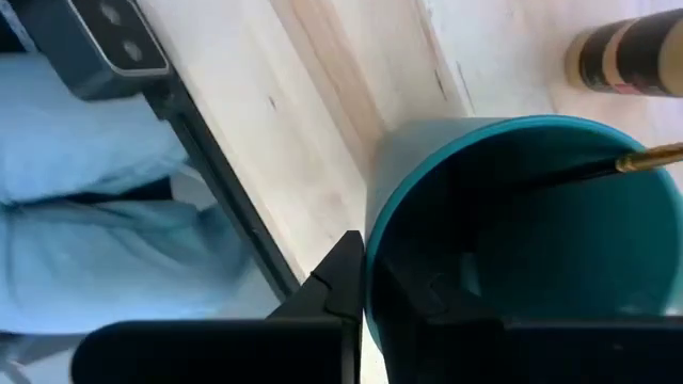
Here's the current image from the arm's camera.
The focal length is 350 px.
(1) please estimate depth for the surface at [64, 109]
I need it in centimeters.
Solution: 36 centimeters
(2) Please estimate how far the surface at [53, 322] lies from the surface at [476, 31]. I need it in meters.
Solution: 0.57 meters
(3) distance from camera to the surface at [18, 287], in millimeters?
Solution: 428 millimeters
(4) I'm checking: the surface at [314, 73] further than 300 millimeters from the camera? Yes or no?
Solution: no
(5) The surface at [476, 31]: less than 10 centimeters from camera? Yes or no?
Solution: no
